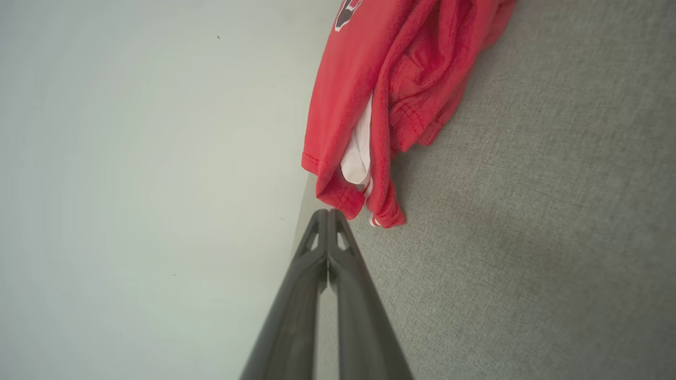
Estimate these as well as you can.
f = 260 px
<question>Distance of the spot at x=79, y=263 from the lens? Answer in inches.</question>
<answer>around 21.7 inches</answer>
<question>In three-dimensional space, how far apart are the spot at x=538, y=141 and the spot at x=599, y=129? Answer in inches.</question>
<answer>around 1.1 inches</answer>
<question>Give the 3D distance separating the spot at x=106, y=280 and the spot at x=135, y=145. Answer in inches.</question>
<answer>around 13.3 inches</answer>
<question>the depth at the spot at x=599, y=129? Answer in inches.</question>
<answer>around 4.9 inches</answer>
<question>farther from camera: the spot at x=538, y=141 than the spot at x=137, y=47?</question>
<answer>no</answer>
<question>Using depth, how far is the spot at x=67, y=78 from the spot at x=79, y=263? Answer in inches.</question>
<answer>around 15.4 inches</answer>
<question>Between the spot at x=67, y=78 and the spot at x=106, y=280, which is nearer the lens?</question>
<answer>the spot at x=67, y=78</answer>
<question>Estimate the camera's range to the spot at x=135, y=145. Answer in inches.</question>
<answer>around 19.8 inches</answer>
